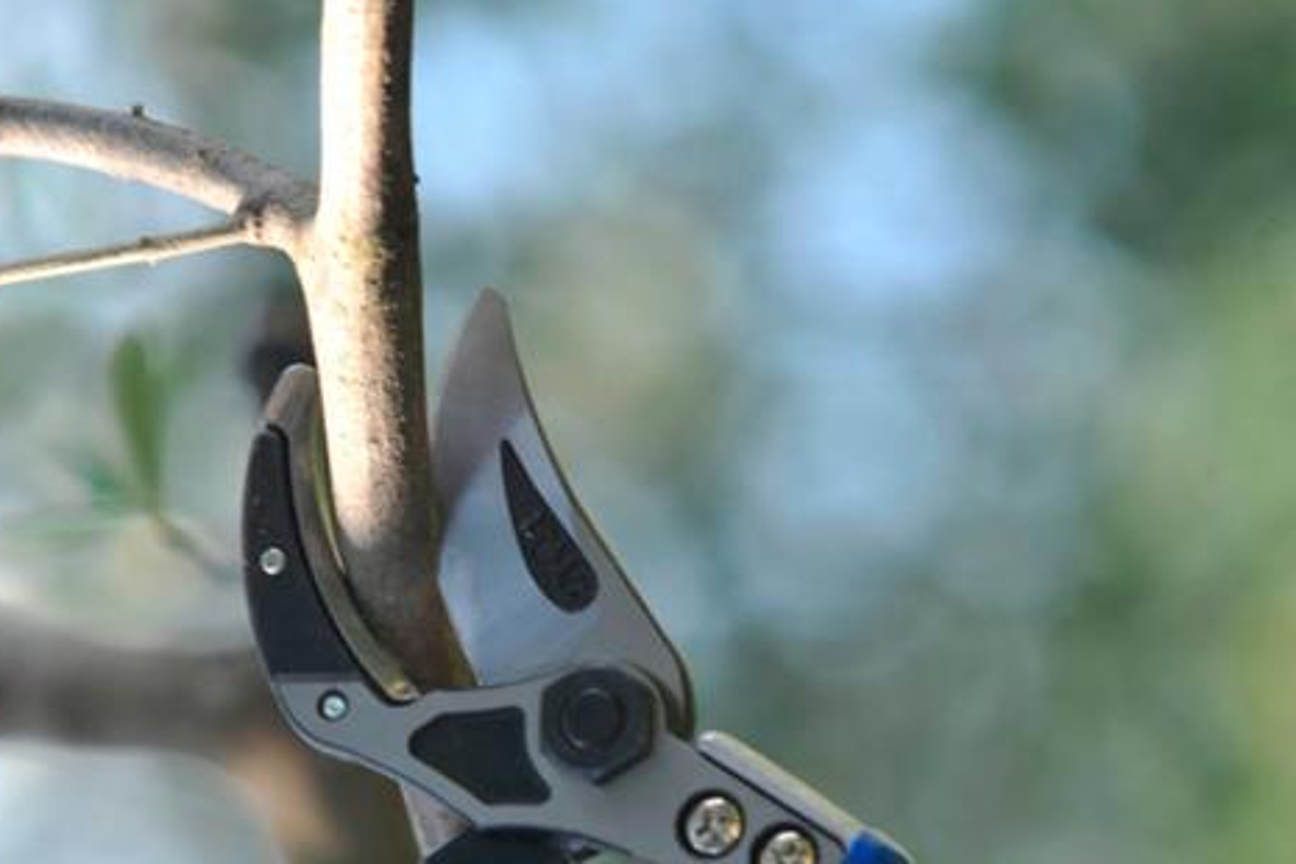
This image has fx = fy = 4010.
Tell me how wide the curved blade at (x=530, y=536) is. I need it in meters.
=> 0.019 m.
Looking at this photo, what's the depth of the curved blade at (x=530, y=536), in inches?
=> 19.5 in.
